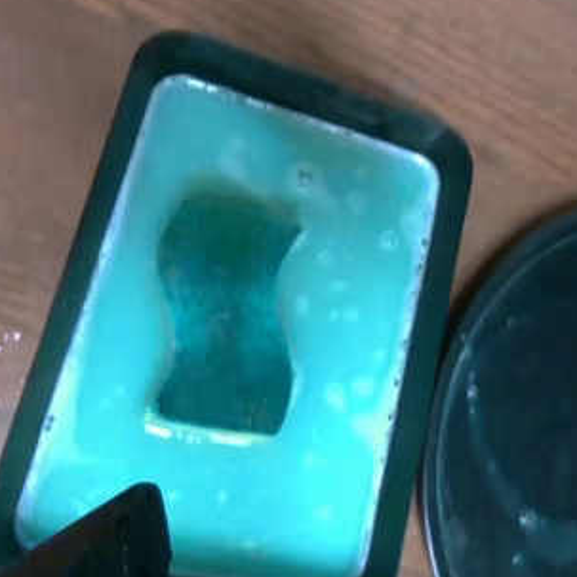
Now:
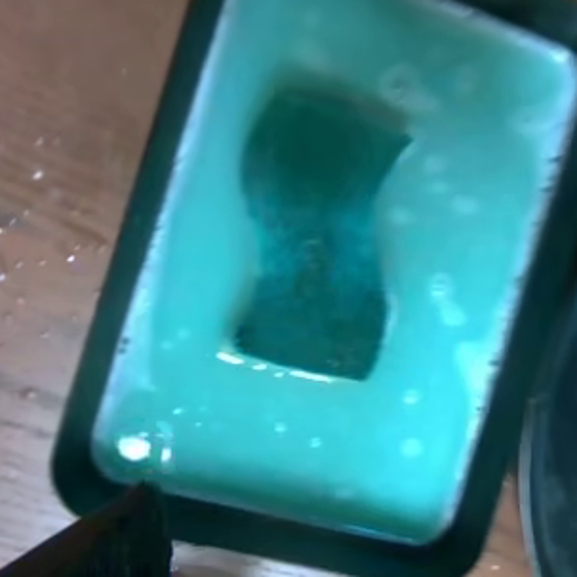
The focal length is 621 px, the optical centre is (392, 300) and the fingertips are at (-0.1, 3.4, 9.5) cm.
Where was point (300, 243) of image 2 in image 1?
[211, 318]
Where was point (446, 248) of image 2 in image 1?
[339, 319]
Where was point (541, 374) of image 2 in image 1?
[433, 424]
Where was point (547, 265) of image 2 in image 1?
[427, 329]
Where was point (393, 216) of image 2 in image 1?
[292, 293]
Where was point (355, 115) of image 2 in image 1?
[254, 211]
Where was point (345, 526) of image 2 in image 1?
out of view
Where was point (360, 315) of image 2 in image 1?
[268, 377]
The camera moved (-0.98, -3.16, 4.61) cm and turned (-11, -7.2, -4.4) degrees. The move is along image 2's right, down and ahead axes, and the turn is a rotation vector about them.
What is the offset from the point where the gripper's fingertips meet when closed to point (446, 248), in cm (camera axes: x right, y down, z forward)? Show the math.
In image 1: (339, 319)
Lens distortion: small
Corrected for the turn = (339, 319) rotated by (11, 7.2, 4.4) degrees = (420, 198)
Shift in y = 198 − 248 = -50 px
Pixels from centre = 198 − 300 = -102 px
Depth = (focal length × move down − pixels from centre × move ahead) / shift = (621 × (-3.16) − (-102) × 4.61) / (-50) = (-1962.36 − (-470.22)) / (-50) = -1492.14 / (-50) = 29.8 cm
Right of the camera = (x − centre x) × depth / focal length = (446 − 392) × 29.8 / 621 = 2.6 cm
Down from the camera = (y − centre y) × depth / focal length = (248 − 300) × 29.8 / 621 = -2.5 cm
From the fingertips = (right, down, depth) − fingertips = (2.6, -2.5, 29.8) − (-0.1, 3.4, 9.5) = (2.7, -5.9, 20.3) cm
Between the fingers? no
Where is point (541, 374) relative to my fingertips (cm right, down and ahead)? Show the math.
In image 1: (433, 424)
Lens distortion: small
Corrected for the turn = (433, 424) rotated by (11, 7.2, 4.4) degrees = (506, 310)
Shift in y = 310 − 374 = -64 px
Pixels from centre = 310 − 300 = 10 px
Depth = (focal length × move down − pixels from centre × move ahead) / shift = (621 × (-3.16) − 10 × 4.61) / (-64) = (-1962.36 − 46.1) / (-64) = -2008.46 / (-64) = 31.4 cm
Right of the camera = (x − centre x) × depth / focal length = (541 − 392) × 31.4 / 621 = 7.5 cm
Down from the camera = (y − centre y) × depth / focal length = (374 − 300) × 31.4 / 621 = 3.7 cm
From the fingertips = (right, down, depth) − fingertips = (7.5, 3.7, 31.4) − (-0.1, 3.4, 9.5) = (7.6, 0.3, 21.9) cm
Between the fingers? no
